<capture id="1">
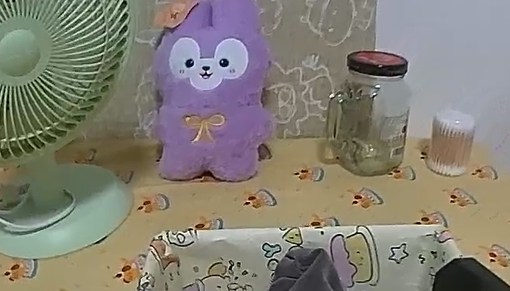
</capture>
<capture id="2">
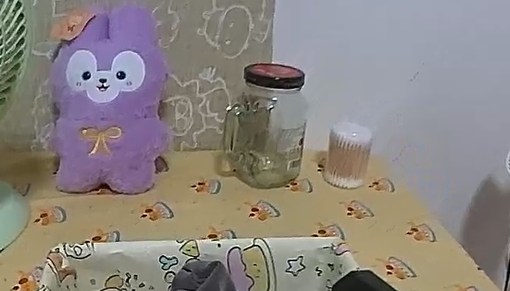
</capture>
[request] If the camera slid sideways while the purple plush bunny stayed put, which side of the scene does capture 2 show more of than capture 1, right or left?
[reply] right
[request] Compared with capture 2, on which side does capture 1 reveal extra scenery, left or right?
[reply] left
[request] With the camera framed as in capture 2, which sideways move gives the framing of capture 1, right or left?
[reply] left
